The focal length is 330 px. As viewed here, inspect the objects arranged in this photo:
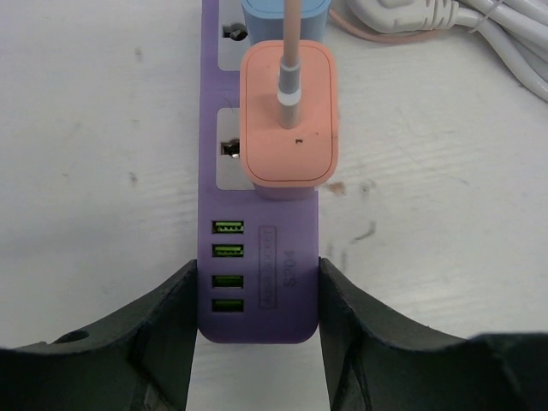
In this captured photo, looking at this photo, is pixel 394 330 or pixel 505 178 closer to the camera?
pixel 394 330

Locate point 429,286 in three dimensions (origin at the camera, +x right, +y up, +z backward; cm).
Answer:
(7.9, -4.1, -17.4)

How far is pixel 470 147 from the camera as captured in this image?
17.5 centimetres

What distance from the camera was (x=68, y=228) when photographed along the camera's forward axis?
0.162 metres

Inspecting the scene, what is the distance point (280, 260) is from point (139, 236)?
0.258 feet

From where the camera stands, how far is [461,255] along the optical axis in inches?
6.91

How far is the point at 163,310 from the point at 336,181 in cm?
10.8

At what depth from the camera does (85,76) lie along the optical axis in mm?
162

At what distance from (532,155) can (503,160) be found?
16 millimetres

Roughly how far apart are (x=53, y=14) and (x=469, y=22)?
0.693 feet

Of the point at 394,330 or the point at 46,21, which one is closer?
the point at 394,330

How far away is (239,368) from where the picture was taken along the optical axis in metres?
0.168

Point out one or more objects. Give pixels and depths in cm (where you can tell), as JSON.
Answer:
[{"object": "glossy white cord", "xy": [503, 49]}, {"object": "peach cable", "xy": [289, 43]}, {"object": "peach plug", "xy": [288, 120], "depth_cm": 8.8}, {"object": "light blue plug", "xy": [283, 13]}, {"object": "purple power strip", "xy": [261, 248], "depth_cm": 12.8}]

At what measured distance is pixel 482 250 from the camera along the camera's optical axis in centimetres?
17.6

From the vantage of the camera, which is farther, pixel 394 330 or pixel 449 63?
pixel 449 63

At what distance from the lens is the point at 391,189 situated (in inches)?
6.80

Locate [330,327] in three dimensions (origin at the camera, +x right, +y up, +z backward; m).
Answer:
(0.017, -0.040, -0.112)

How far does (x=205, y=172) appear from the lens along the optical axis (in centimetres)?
12.8
